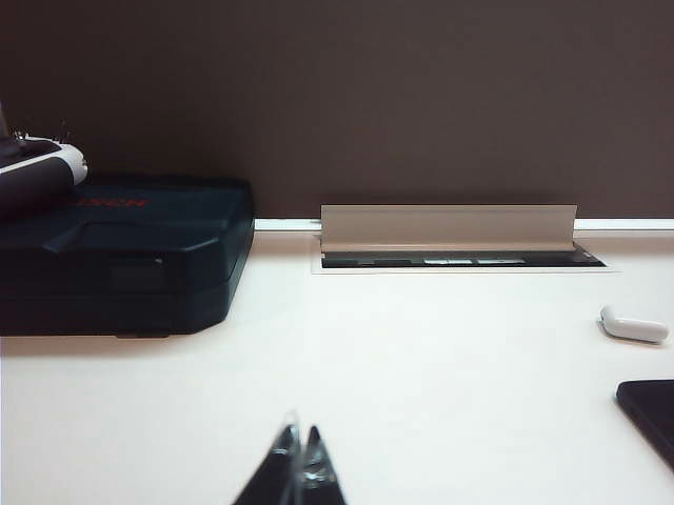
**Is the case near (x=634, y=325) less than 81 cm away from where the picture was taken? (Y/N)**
Y

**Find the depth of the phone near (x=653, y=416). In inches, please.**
13.9

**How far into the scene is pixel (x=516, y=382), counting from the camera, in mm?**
404

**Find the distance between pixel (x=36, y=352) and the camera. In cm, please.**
42.6

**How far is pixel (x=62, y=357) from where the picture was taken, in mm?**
422

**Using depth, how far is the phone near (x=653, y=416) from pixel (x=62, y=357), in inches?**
18.9

